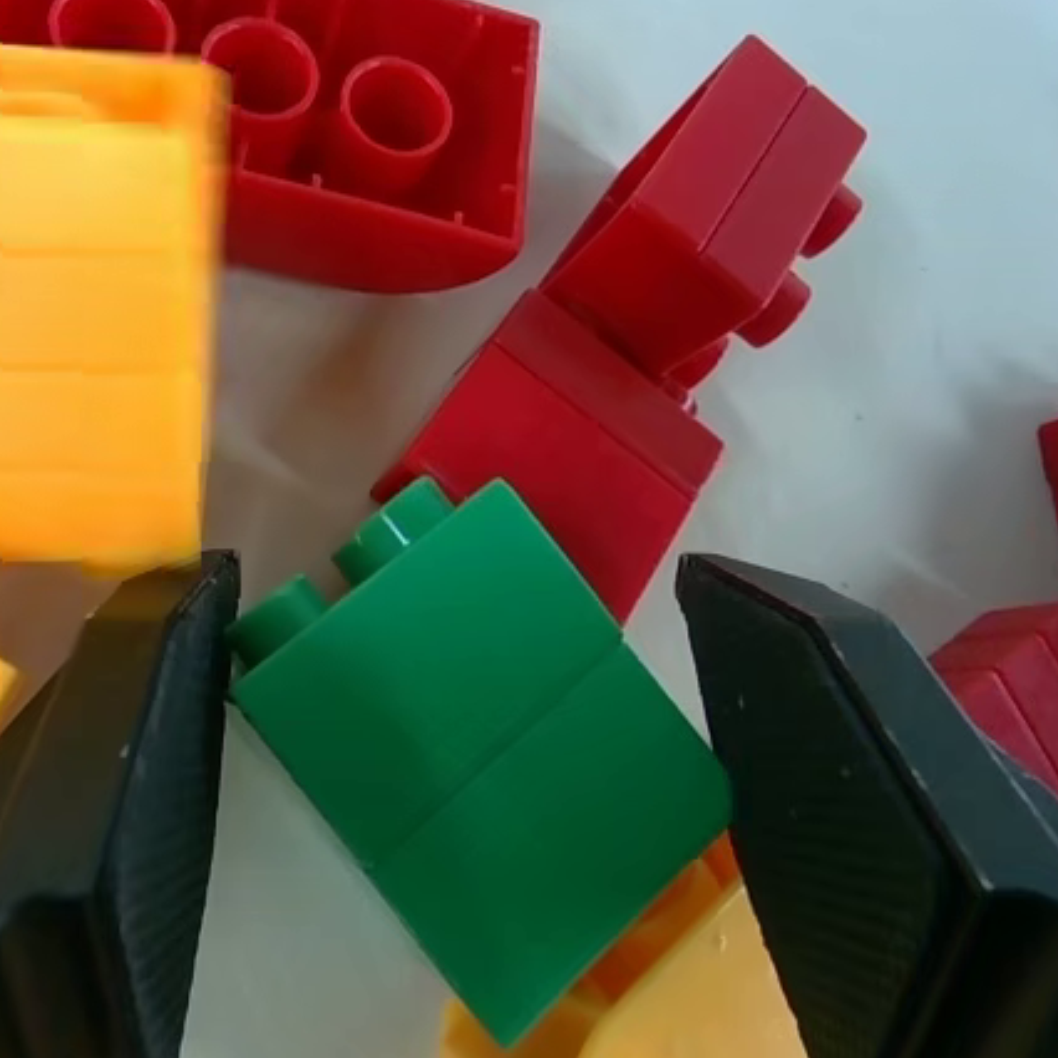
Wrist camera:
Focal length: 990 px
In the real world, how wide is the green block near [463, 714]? 3.0 cm
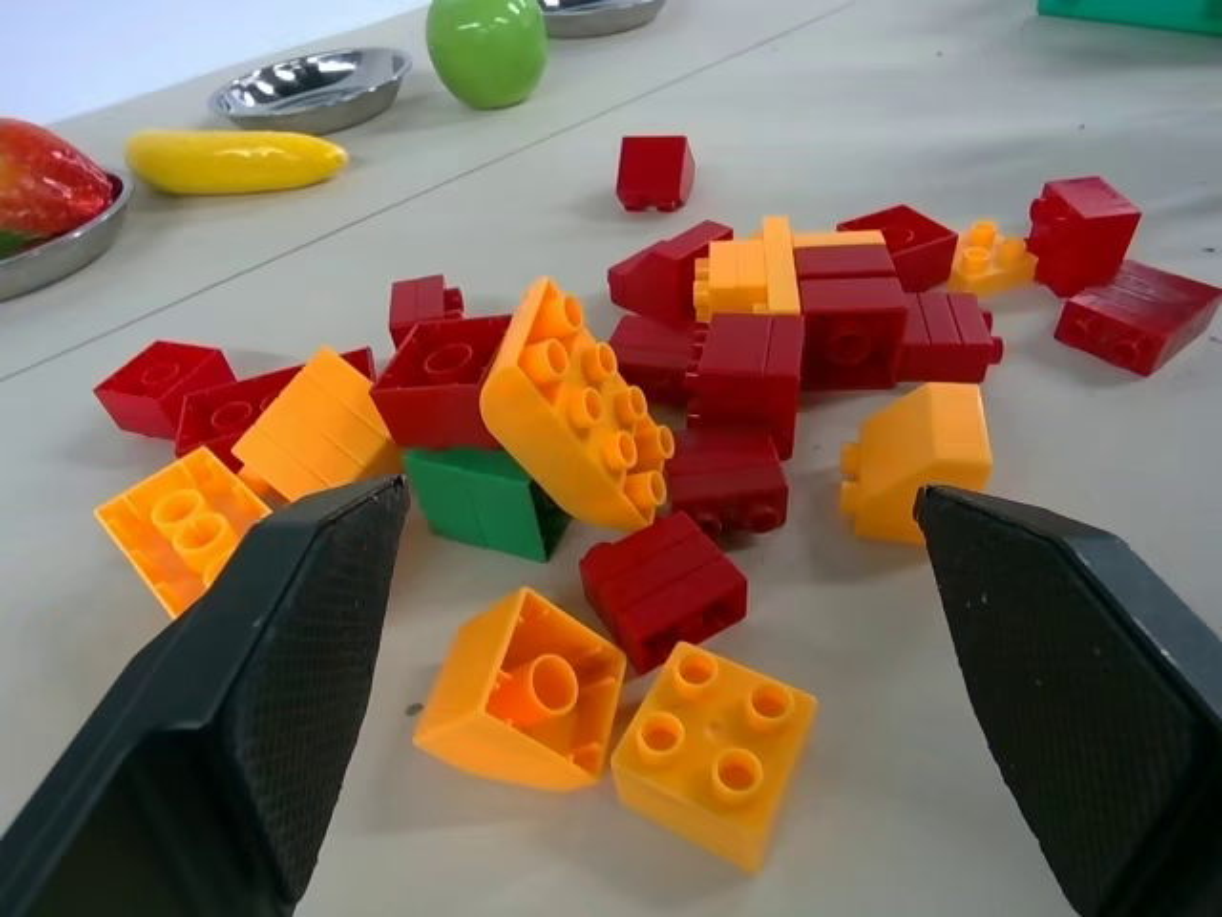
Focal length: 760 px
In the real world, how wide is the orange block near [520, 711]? 3.7 cm
